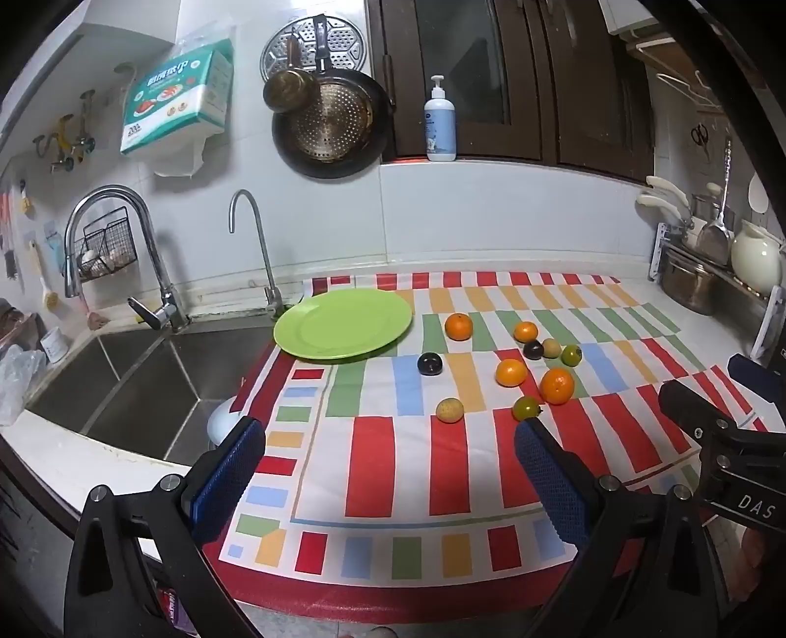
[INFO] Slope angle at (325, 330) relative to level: 2 degrees
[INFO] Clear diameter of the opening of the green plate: 19.1 cm
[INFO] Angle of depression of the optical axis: 29 degrees
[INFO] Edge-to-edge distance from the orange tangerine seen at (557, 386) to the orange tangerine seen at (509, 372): 2.4 cm
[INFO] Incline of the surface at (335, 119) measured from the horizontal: 88 degrees
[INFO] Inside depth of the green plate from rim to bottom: 1.4 cm
